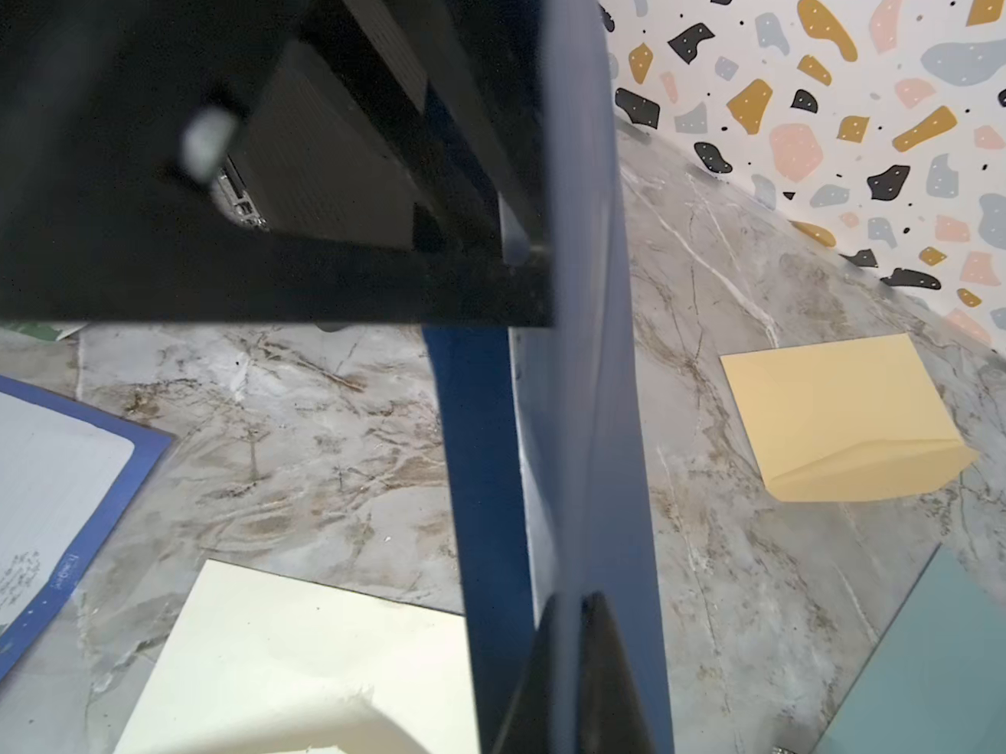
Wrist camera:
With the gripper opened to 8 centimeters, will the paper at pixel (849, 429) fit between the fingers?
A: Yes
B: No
B

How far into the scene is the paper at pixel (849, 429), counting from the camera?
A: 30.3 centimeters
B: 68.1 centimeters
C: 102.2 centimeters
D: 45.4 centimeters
D

